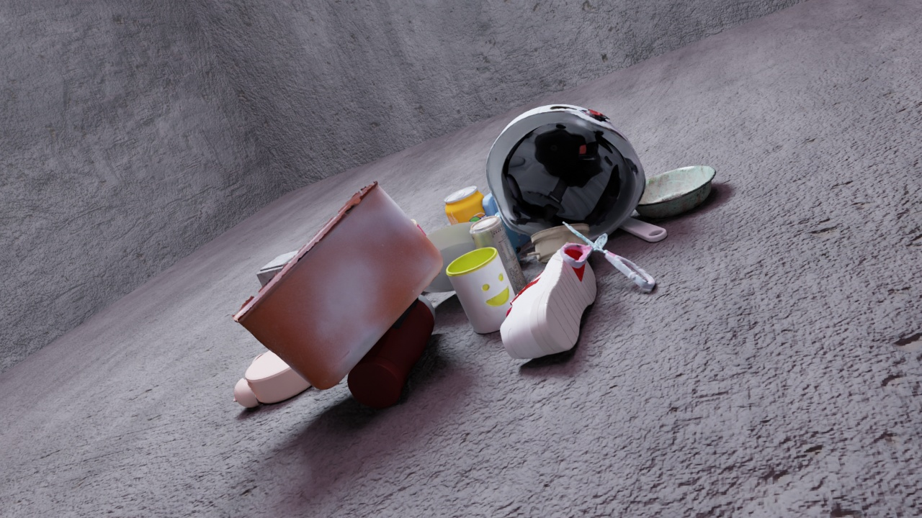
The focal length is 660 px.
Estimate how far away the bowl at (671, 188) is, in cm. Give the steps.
Edge pixels: (636, 207), (712, 181)
Real size across the view ≈ 13.9 cm
Size in the image = √((712 − 636)² + (207 − 181)²) = 80 px
Depth = focal length × real size / size in the image = 660 × 13.9 / 80 = 114.7 cm
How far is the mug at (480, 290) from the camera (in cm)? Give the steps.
Edge pixels: (462, 255), (499, 330)
Real size across the view ≈ 12.6 cm
Size in the image = √((499 − 462)² + (330 − 255)²) = 84 px
Depth = focal length × real size / size in the image = 660 × 12.6 / 84 = 99.0 cm
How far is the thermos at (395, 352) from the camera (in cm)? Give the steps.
Edge pixels: (434, 311), (354, 399)
Real size across the view ≈ 17.4 cm
Size in the image = √((434 − 354)² + (399 − 311)²) = 119 px
Depth = focal length × real size / size in the image = 660 × 17.4 / 119 = 96.5 cm
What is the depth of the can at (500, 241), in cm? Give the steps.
Edge pixels: (483, 216), (516, 294)
Real size across the view ≈ 13.3 cm
Size in the image = √((516 − 483)² + (294 − 216)²) = 85 px
Depth = focal length × real size / size in the image = 660 × 13.3 / 85 = 103.3 cm
